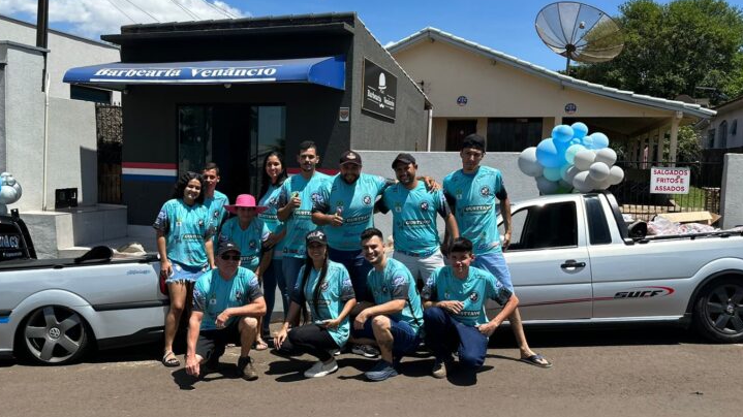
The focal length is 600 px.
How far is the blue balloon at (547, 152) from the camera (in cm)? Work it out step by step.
Endpoints: (548, 138), (548, 167)
Physical size ≈ 33.5 cm
Size in the image = 167 - 138 = 29 px
Distance from the camera = focal length · physical size / size in the image = 600 · 33.5 / 29 = 693.1 cm
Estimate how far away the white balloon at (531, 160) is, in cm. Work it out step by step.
Endpoints: (531, 146), (531, 177)
Physical size ≈ 36.6 cm
Size in the image = 177 - 146 = 31 px
Distance from the camera = focal length · physical size / size in the image = 600 · 36.6 / 31 = 708.4 cm
